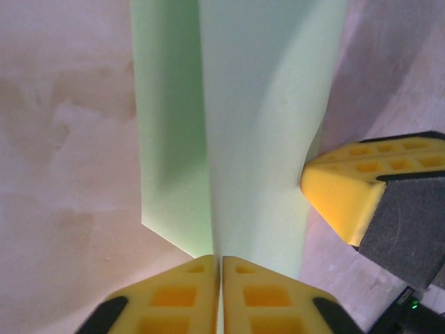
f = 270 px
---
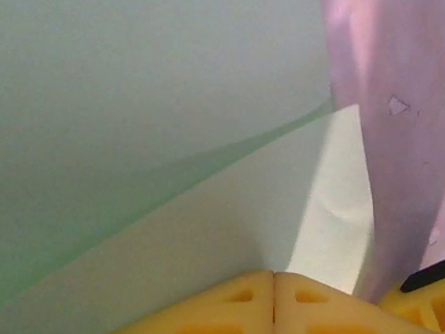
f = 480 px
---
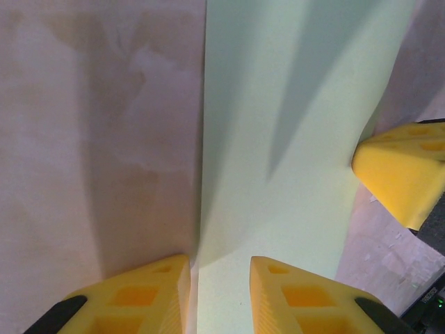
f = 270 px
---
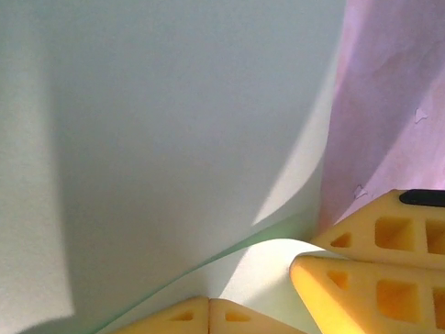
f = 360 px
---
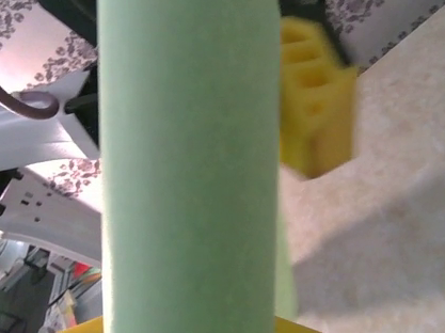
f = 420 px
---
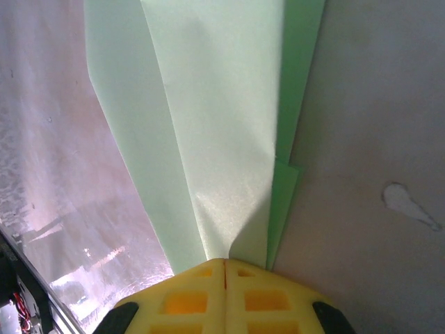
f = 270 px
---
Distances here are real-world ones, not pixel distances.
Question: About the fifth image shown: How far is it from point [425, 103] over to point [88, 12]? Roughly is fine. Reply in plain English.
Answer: Point [425, 103] and point [88, 12] sit about 48 cm from each other.

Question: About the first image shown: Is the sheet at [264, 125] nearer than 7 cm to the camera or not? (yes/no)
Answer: No.

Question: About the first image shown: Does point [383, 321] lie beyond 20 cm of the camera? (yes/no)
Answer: Yes.

